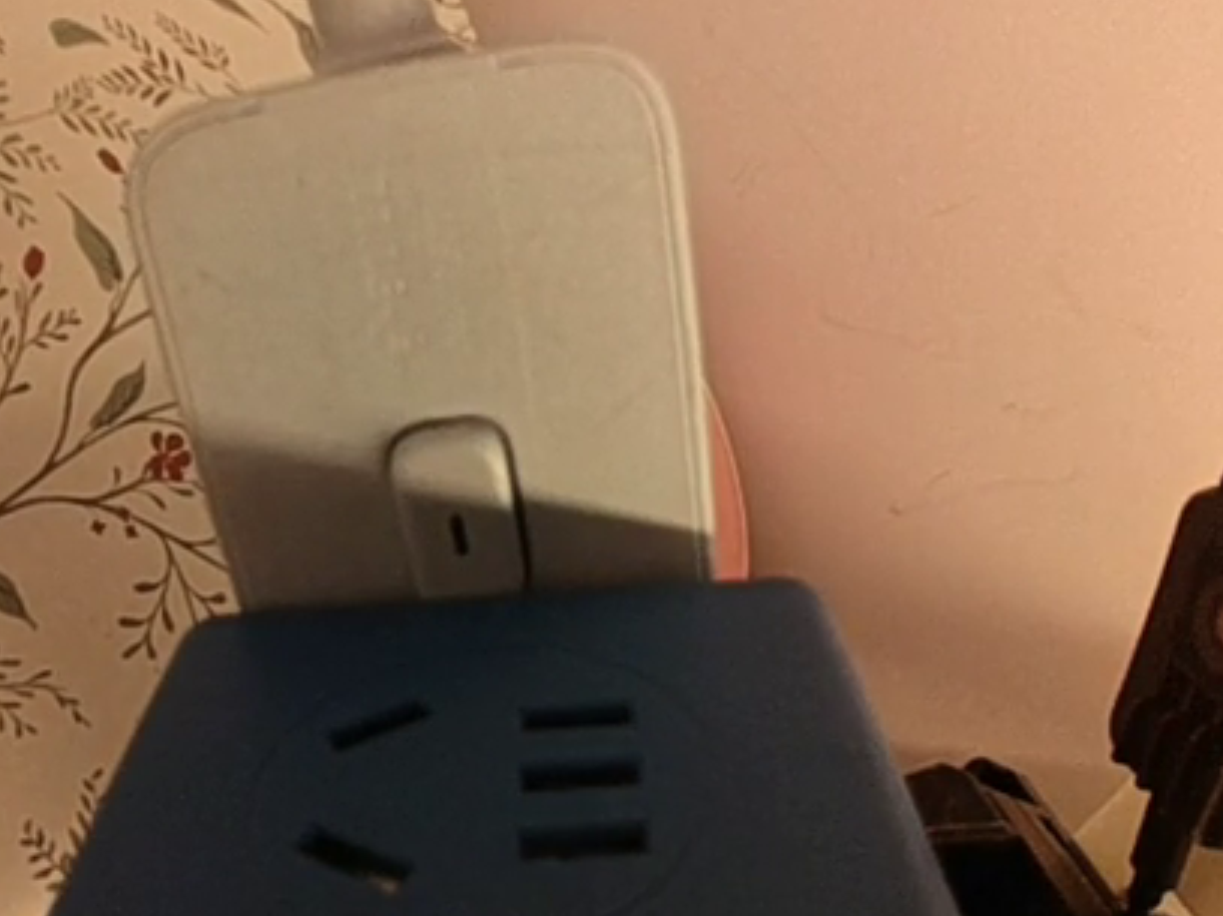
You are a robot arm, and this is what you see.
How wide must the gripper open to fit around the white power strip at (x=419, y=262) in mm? 43 mm
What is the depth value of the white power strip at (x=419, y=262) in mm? 77 mm
